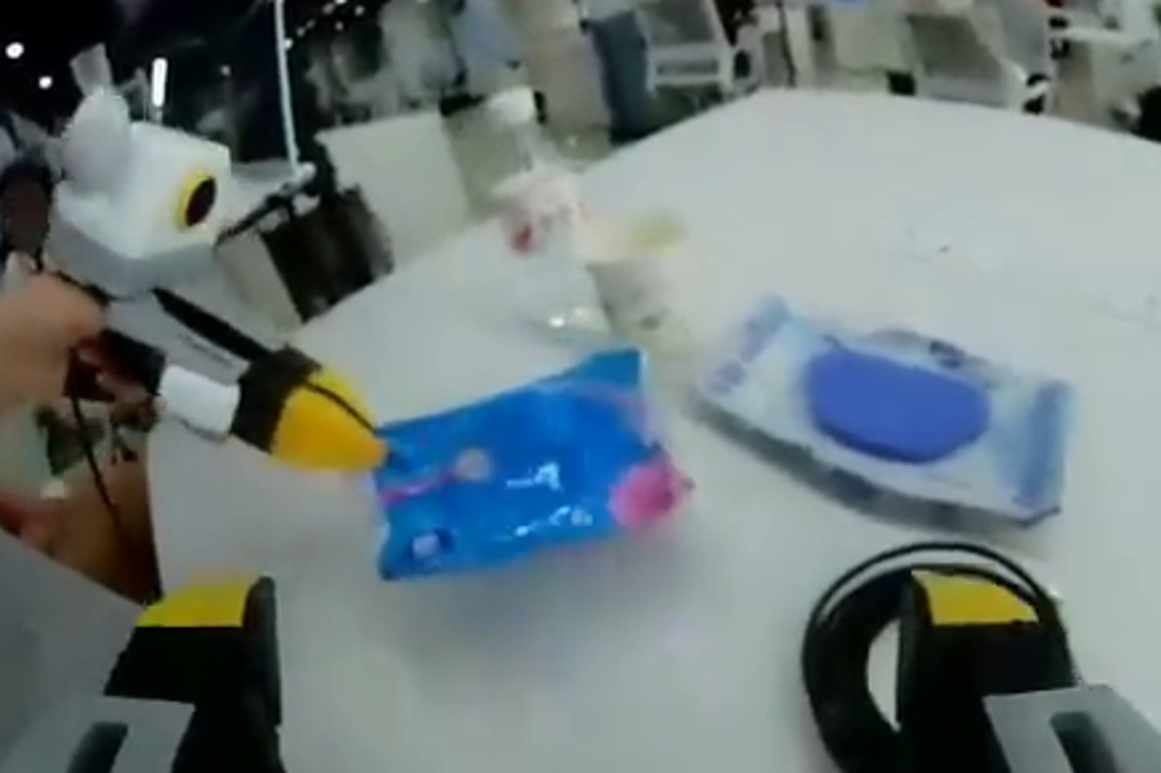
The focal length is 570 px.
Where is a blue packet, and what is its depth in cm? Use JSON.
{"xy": [545, 484], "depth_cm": 22.2}
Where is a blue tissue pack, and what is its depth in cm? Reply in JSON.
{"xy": [928, 423], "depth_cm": 24.6}
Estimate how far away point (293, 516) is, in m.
0.32
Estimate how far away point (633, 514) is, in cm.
21.2
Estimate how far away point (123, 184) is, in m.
0.16
